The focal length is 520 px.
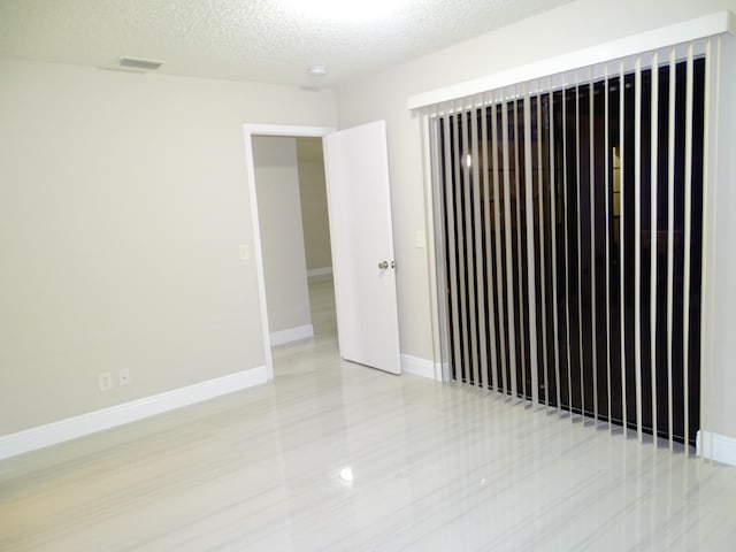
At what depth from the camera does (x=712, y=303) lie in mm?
2619

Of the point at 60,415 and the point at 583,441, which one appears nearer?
the point at 583,441

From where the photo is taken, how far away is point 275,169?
18.7ft

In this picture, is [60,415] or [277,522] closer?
[277,522]

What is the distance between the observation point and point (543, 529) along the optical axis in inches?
90.1

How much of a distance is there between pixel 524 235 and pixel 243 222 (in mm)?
2301

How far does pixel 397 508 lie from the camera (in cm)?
253

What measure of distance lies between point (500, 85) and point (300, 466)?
2648mm

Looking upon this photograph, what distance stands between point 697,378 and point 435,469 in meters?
1.49

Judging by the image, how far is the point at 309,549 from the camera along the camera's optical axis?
2.28 meters

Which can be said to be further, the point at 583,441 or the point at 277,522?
the point at 583,441

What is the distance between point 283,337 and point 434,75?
10.8 feet

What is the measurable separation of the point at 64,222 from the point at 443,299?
2.78m

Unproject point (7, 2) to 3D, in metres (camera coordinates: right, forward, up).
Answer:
(-1.68, 2.44, 1.27)

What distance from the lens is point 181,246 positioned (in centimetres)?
408

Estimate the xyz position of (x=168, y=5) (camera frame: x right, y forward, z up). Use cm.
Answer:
(-99, 261, 135)

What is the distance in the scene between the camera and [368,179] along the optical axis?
4.38m

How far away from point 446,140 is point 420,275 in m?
1.08

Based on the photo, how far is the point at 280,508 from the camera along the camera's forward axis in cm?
261

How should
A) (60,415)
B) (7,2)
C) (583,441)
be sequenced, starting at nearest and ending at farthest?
(7,2) < (583,441) < (60,415)

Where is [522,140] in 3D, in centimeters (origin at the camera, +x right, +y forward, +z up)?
(98, 331, 85)

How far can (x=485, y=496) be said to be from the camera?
8.46ft

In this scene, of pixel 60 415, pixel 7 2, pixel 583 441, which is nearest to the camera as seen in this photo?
pixel 7 2
